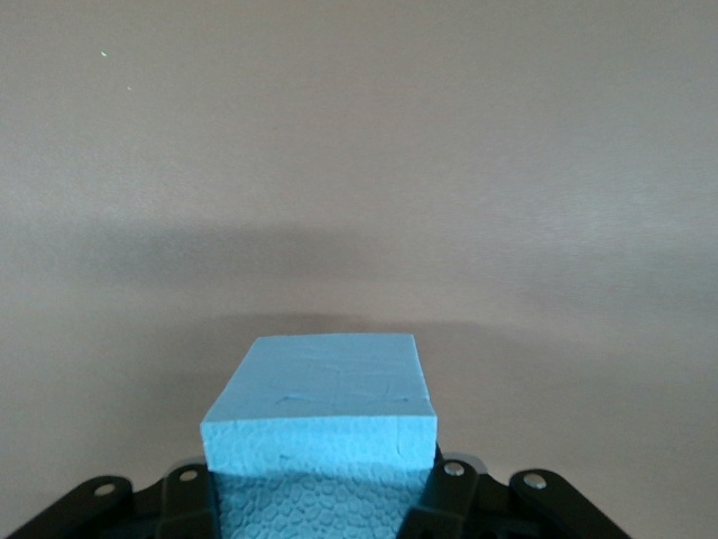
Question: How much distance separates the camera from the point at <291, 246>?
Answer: Roughly 0.224 metres.

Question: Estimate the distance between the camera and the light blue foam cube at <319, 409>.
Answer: I'd say 0.112 metres.

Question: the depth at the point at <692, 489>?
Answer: I'd say 0.220 metres.

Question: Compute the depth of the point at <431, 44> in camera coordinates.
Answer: Estimated at 0.211 metres.

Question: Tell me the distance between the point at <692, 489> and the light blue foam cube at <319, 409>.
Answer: Approximately 0.223 metres.

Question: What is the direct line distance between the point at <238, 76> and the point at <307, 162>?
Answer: That's roughly 0.056 metres.

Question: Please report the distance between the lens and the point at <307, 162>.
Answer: That's 0.220 metres.

